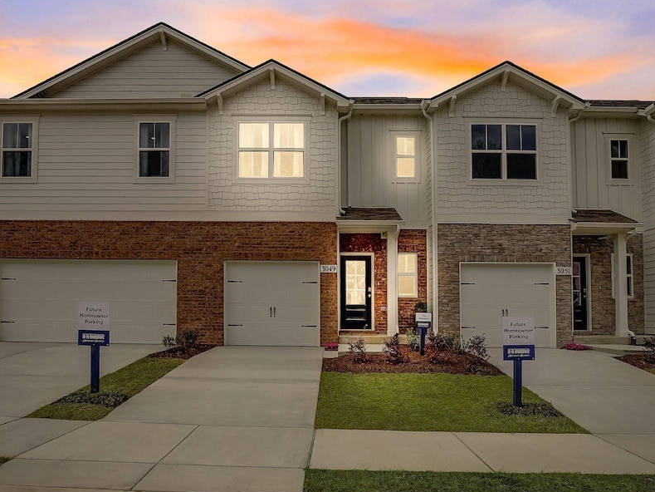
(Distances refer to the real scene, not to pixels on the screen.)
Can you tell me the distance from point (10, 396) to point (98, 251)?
6146mm

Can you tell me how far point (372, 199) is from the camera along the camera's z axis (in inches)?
689

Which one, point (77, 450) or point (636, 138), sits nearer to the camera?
point (77, 450)

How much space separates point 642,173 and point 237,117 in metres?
11.7

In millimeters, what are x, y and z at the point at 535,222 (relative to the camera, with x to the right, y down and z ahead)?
(5503, -630, 16588)

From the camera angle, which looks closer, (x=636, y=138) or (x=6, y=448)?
(x=6, y=448)

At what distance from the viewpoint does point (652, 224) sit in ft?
58.3

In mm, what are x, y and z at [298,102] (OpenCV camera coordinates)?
(-774, -3794, 16288)

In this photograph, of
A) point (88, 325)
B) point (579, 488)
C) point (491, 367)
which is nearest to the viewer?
point (579, 488)

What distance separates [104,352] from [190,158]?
5454 mm

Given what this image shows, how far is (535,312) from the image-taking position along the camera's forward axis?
54.5 feet

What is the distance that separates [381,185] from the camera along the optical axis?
1756 cm

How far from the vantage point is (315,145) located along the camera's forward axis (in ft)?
53.2

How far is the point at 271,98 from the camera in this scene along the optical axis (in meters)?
16.3

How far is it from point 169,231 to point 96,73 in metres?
5.68

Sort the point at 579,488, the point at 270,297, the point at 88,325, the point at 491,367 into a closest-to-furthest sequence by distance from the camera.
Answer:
the point at 579,488 → the point at 88,325 → the point at 491,367 → the point at 270,297

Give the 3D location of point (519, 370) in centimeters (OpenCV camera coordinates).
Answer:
(314, 203, 1024)

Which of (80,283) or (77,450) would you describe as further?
(80,283)

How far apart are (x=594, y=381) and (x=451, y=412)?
4223 mm

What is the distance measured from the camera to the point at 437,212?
1641cm

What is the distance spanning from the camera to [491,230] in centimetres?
1650

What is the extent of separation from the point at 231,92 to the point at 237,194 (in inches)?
106

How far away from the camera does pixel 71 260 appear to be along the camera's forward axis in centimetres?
1632
